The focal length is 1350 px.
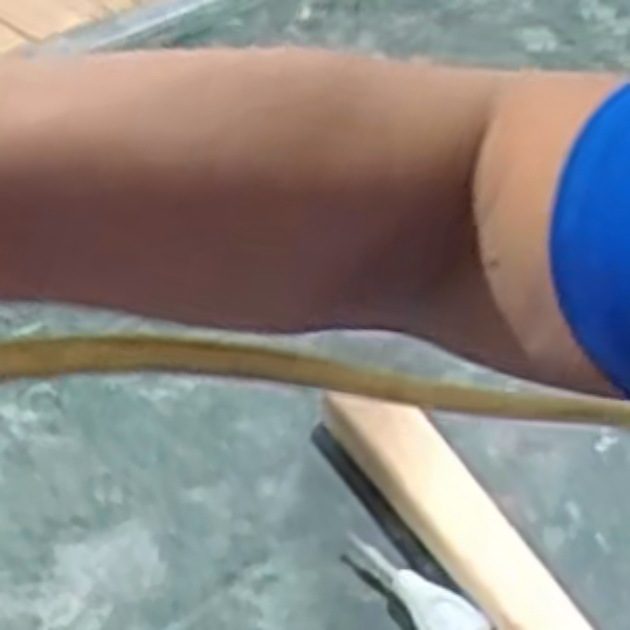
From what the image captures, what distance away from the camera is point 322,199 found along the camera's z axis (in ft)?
1.005

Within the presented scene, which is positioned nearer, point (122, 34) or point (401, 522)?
point (401, 522)

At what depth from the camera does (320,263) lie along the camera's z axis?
315mm

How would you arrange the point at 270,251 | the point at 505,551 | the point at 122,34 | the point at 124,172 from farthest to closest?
the point at 122,34 → the point at 505,551 → the point at 270,251 → the point at 124,172

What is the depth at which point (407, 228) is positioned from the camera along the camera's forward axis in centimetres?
32.4

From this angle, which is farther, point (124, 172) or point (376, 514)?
point (376, 514)

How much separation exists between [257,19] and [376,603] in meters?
0.664

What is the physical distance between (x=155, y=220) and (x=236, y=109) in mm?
33

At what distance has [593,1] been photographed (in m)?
1.322

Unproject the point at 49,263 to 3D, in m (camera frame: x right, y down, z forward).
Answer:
(-0.055, -0.010, 0.275)

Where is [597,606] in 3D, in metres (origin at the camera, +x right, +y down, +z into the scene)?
(0.163, 0.168, 0.786)

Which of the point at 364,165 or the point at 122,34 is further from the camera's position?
the point at 122,34

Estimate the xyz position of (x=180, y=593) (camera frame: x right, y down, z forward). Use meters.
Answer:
(-0.078, 0.162, 0.782)

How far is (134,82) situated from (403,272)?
0.087 meters

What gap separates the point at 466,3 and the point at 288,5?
175 mm

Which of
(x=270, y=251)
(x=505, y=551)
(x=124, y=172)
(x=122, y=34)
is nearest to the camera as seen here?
(x=124, y=172)

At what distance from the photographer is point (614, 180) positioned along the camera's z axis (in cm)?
30.0

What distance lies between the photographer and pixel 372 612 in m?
0.774

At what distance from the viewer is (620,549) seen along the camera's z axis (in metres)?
0.834

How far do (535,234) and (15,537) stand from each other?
570mm

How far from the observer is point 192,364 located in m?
0.356

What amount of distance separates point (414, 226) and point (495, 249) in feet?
0.066

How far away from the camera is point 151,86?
11.18 inches
